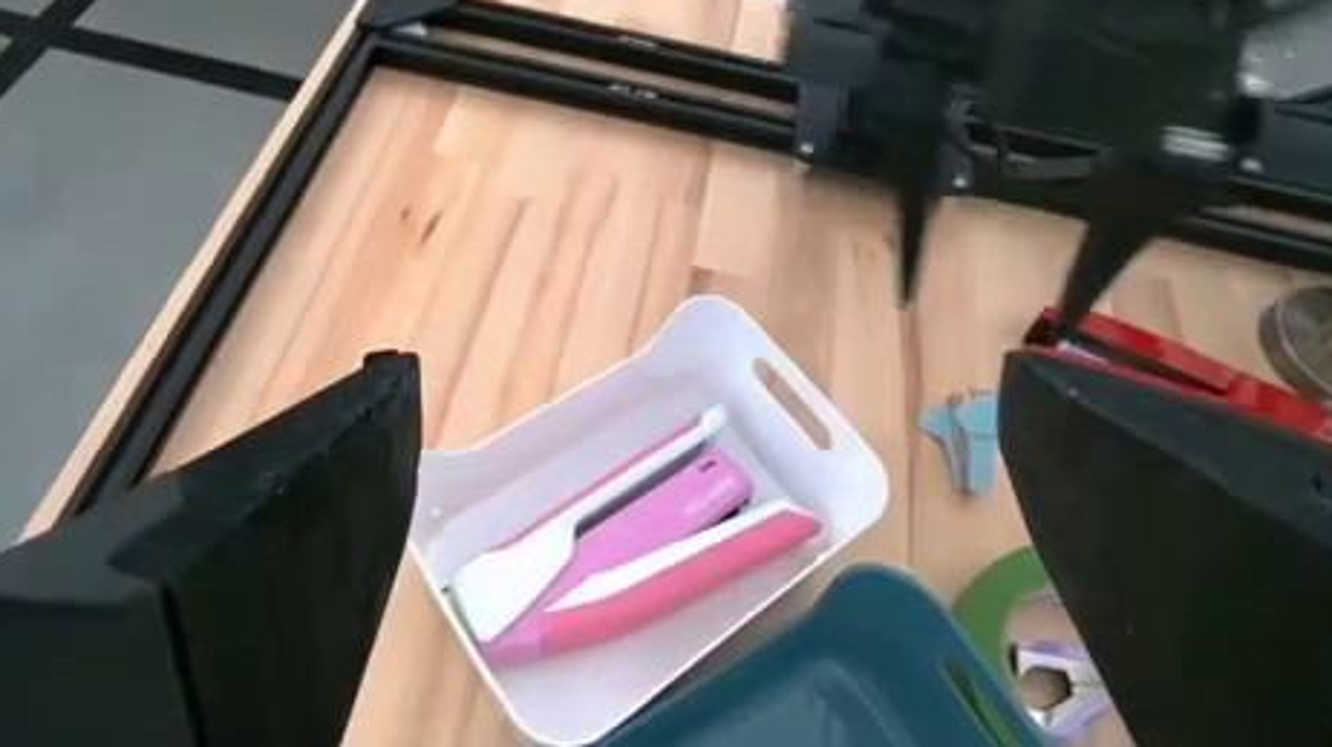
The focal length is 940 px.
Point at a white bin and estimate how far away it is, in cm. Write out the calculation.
Location: (575, 693)
Opposite edges: (549, 406), (730, 634)
Span in the image = sqrt((730 - 549)^2 + (634 - 406)^2) = 291 px
Physical span ≈ 13.7 cm
Distance from the camera = focal length * physical span / span in the image = 940 * 13.7 / 291 = 44.3 cm
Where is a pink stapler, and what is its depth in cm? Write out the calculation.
Location: (670, 546)
Opposite edges: (480, 643), (747, 483)
Span in the image = sqrt((747 - 480)^2 + (643 - 483)^2) = 311 px
Physical span ≈ 14.7 cm
Distance from the camera = focal length * physical span / span in the image = 940 * 14.7 / 311 = 44.4 cm
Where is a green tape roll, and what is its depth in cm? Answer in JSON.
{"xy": [1016, 578], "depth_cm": 46.7}
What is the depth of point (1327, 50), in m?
2.36
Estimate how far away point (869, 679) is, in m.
0.43
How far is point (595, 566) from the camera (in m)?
0.43
